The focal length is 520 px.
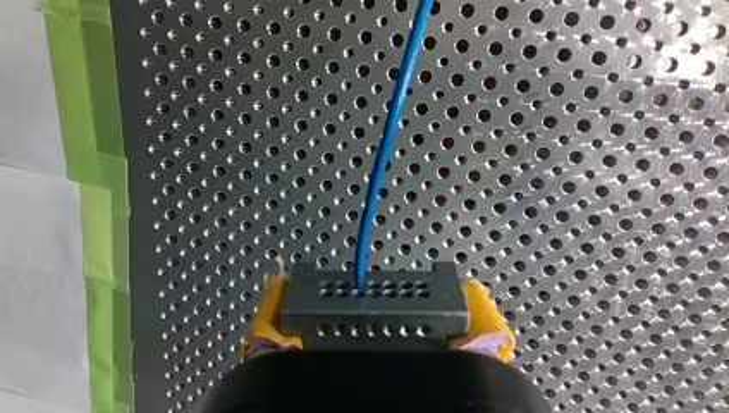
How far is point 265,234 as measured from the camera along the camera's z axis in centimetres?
38.7

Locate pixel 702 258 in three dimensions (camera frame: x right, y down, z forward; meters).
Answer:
(0.218, 0.025, 0.338)

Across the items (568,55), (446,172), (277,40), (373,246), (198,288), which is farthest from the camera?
(198,288)

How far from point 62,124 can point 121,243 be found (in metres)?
0.098

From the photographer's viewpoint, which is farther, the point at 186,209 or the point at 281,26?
the point at 186,209

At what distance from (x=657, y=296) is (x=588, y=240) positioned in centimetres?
6.2

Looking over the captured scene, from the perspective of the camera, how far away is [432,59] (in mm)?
323

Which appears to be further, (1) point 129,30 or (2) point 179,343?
(2) point 179,343

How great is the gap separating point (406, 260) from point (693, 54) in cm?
21.6

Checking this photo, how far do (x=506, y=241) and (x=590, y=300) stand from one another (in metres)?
0.072

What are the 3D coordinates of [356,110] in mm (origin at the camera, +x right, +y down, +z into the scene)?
(-7, -73, 342)

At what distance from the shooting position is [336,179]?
1.188 ft

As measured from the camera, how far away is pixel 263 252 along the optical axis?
15.45 inches

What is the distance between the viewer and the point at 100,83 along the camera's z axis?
1.205 ft

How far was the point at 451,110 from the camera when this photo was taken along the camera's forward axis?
33.9 cm

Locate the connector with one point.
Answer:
(373, 302)

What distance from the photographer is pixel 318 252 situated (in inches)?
15.12

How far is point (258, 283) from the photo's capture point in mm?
403
